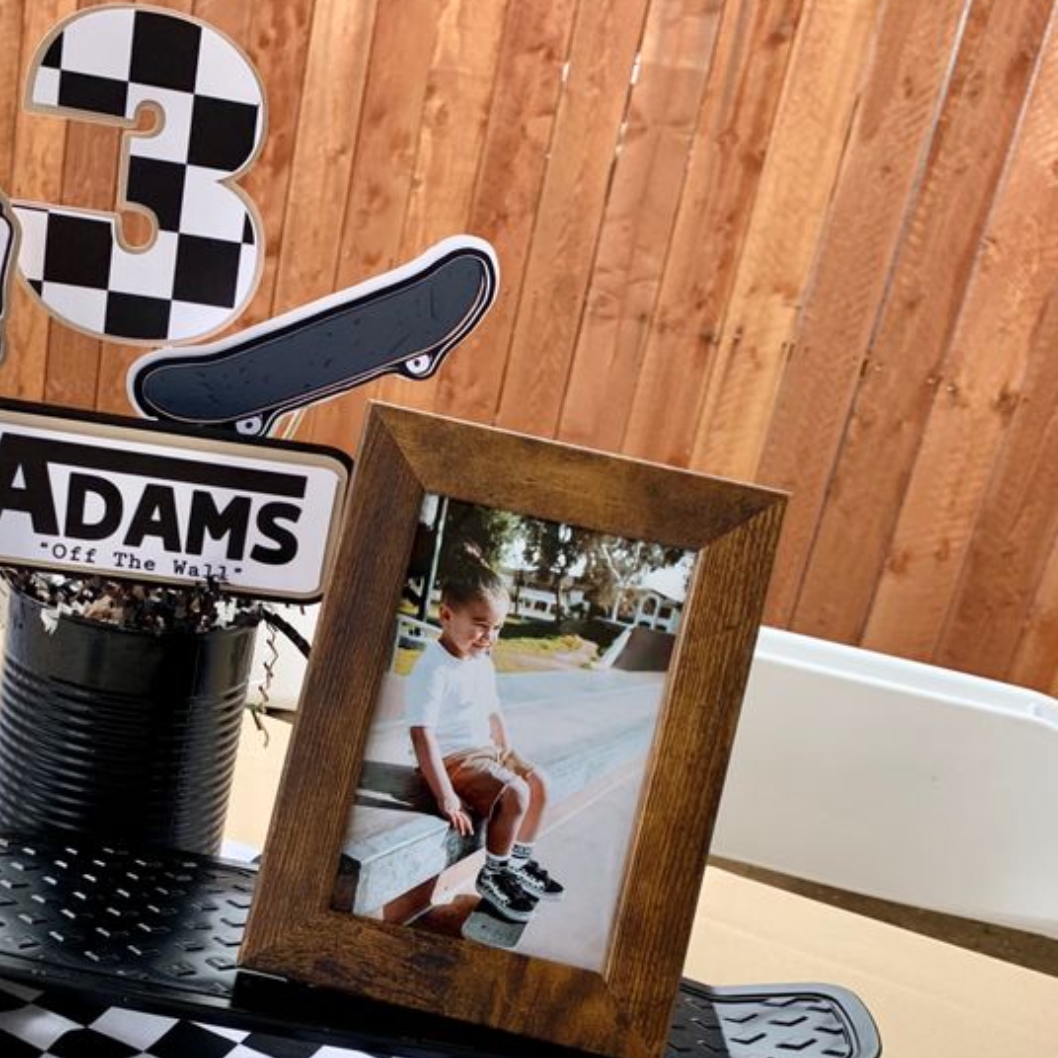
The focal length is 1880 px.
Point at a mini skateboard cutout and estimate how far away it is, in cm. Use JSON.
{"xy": [324, 344], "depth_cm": 75.4}
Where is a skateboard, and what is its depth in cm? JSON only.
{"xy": [194, 976], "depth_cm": 67.7}
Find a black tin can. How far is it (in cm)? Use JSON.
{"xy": [117, 731], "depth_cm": 73.9}
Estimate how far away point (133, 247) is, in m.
0.79
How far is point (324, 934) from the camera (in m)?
0.66
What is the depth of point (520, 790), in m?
0.65
